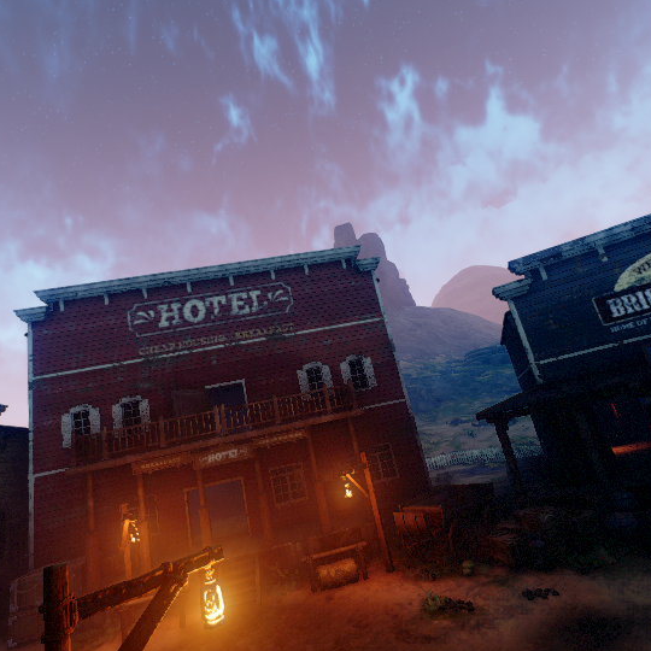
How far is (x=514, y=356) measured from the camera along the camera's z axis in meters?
19.6

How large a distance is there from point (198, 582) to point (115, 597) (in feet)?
34.9

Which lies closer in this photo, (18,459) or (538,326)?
(538,326)

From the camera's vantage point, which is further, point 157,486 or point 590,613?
point 157,486

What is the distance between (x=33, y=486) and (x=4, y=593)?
404 cm

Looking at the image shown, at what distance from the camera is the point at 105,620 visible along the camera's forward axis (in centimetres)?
1150

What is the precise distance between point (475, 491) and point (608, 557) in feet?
11.2

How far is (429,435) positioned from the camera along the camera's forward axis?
3900 centimetres

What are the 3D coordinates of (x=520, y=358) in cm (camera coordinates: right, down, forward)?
(858, 152, 1726)

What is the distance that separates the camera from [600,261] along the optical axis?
14.0 metres

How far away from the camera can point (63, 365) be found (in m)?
16.4

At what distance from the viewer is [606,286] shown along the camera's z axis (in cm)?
1381

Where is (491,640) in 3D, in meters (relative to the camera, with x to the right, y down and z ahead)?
(2.95, 5.65, 6.82)

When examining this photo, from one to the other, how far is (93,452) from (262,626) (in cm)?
886

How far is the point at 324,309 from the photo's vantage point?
18.7 metres

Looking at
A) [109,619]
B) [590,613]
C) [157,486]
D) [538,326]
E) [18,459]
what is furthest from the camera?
[18,459]

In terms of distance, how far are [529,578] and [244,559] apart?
8.37 metres

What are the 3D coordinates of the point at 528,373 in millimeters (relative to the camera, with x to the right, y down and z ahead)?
(8184, 1970, 15768)

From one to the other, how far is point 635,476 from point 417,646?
910cm

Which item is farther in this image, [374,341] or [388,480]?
[374,341]

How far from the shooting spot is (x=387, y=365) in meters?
18.1

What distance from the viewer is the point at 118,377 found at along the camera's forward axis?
16.5 m

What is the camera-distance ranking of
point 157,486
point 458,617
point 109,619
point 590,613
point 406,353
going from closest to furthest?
point 590,613
point 458,617
point 109,619
point 157,486
point 406,353
